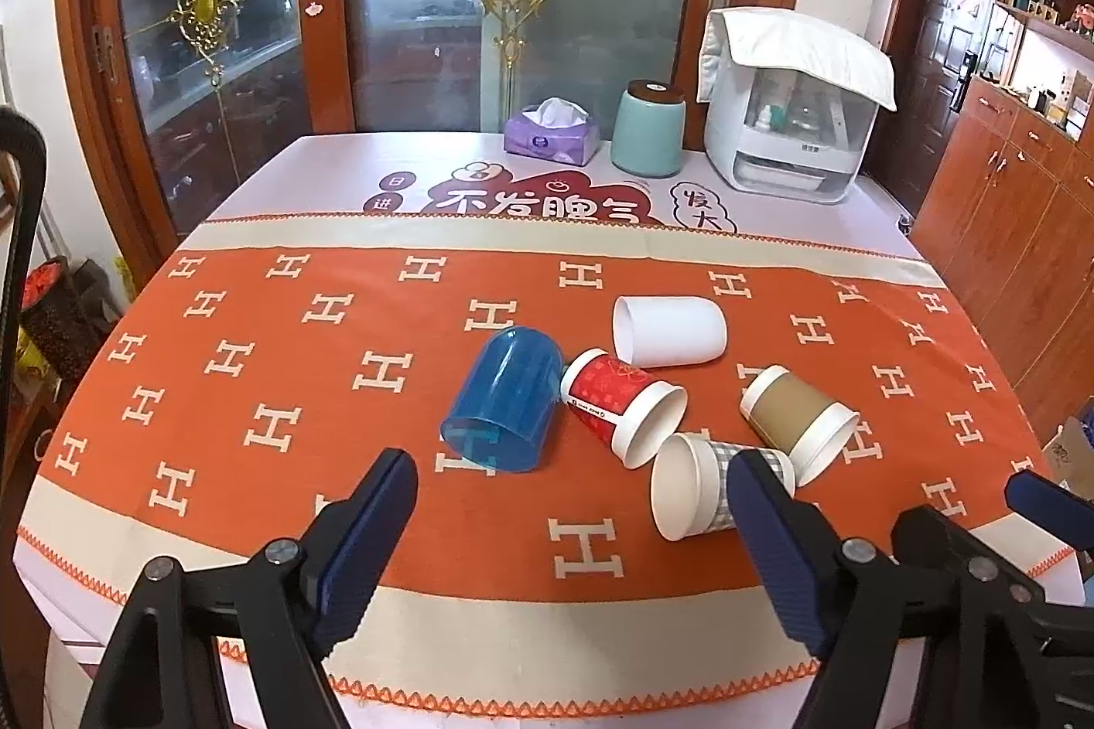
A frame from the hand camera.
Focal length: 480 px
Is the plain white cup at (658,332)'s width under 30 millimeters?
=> No.
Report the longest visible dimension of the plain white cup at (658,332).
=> Approximately 108 millimeters.
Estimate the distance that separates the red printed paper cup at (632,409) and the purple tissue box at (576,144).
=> I'd say 532 millimeters.
